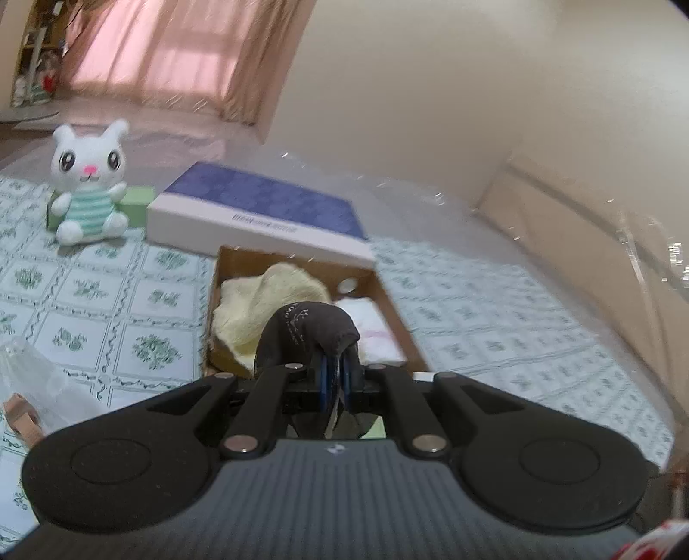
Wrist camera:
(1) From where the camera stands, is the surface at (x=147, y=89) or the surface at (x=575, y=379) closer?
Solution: the surface at (x=575, y=379)
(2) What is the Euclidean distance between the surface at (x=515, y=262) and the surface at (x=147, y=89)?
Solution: 209.1 cm
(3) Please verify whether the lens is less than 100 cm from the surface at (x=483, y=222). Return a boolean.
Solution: false
